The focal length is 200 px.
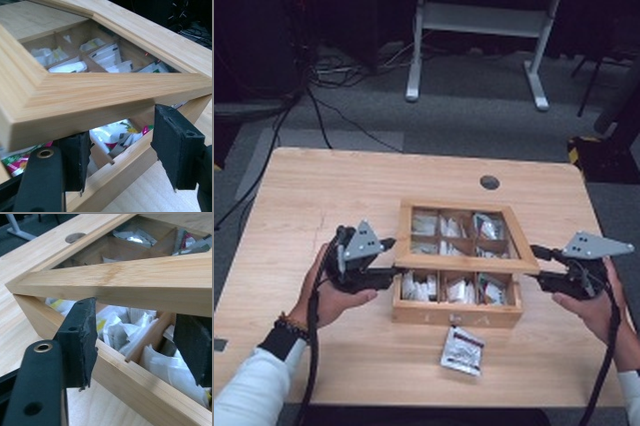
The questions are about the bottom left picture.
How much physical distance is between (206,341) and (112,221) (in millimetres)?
271

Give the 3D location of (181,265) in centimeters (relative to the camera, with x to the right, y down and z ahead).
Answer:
(3.4, -2.5, 8.7)

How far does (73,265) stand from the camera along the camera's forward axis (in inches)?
9.97

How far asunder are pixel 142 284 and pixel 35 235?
6.824 feet

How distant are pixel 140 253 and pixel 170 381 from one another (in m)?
0.179

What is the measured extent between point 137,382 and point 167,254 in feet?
0.696

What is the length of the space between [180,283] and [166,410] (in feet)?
0.339

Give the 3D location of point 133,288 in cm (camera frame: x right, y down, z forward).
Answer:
(1.3, -1.5, 9.2)

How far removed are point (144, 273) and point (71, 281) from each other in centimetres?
6.6

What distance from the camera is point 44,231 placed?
1.942 m

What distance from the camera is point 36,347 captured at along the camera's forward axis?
0.246 feet

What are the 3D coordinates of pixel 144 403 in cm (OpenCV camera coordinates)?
(3.2, 6.9, 16.3)

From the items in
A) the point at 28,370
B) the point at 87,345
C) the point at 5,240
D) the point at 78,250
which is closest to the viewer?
the point at 28,370

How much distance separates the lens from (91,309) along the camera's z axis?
9.8 cm

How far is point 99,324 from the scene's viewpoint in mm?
204

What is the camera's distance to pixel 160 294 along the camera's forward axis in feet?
0.271

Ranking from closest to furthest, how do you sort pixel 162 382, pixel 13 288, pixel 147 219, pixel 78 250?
pixel 162 382 < pixel 13 288 < pixel 78 250 < pixel 147 219

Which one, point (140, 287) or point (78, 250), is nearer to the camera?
point (140, 287)

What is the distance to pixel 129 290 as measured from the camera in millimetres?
95

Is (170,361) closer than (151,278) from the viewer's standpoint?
No

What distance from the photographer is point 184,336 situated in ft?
0.307

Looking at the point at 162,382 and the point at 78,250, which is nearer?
the point at 162,382

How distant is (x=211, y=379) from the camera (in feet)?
0.258
